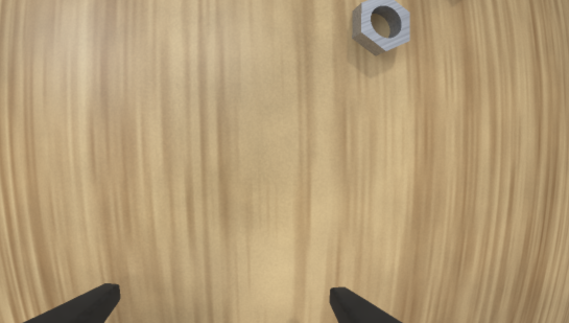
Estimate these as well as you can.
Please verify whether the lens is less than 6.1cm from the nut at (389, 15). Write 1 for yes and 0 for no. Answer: 0
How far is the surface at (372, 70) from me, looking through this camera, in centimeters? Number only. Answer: 13
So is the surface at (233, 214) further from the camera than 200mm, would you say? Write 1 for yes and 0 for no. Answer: 0
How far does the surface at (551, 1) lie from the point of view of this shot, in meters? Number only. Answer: 0.15
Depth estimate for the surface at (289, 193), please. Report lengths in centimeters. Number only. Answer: 13
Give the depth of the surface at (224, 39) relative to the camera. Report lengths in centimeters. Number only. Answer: 12
